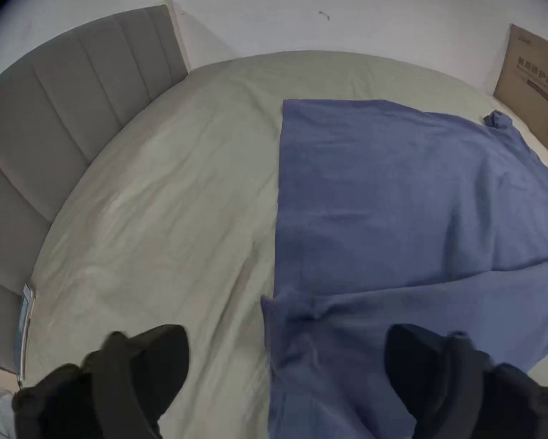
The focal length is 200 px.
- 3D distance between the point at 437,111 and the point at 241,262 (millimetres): 431
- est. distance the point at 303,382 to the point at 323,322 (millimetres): 41
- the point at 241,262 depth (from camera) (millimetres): 150
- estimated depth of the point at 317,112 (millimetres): 268
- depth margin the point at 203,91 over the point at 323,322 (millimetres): 302
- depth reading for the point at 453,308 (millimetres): 102
